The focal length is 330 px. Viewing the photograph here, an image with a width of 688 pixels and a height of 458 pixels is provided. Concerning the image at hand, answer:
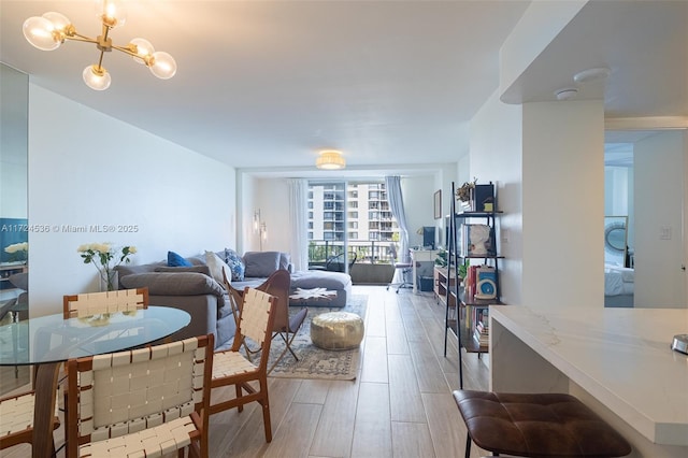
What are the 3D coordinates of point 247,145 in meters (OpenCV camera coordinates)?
(-1.44, -1.25, 4.92)

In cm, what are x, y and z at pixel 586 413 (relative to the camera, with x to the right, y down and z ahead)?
(86, 65, 116)

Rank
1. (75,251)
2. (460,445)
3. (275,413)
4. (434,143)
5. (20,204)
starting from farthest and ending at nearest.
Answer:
(434,143) > (75,251) > (20,204) > (275,413) > (460,445)

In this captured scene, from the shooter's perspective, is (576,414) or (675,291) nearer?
(576,414)

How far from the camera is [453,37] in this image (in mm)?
2057

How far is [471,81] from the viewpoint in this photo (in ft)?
8.87

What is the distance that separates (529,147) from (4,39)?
361 cm

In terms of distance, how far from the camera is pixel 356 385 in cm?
261

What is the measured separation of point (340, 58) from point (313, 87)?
56 cm

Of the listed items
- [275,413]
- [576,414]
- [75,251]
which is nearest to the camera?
[576,414]

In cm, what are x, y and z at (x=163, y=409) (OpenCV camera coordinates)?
(-66, 66, 121)

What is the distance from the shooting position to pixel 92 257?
324cm

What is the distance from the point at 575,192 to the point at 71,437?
120 inches

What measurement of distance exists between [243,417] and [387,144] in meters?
3.93

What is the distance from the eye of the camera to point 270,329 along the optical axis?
6.27 ft

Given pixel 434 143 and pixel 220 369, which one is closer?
pixel 220 369

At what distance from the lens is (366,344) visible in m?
3.53

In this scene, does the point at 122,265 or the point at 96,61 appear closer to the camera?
the point at 96,61

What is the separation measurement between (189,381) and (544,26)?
2.29 meters

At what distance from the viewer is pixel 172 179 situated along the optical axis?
471cm

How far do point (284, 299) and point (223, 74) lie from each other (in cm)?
197

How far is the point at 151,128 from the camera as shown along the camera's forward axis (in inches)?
159

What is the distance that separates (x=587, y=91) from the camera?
7.36 ft
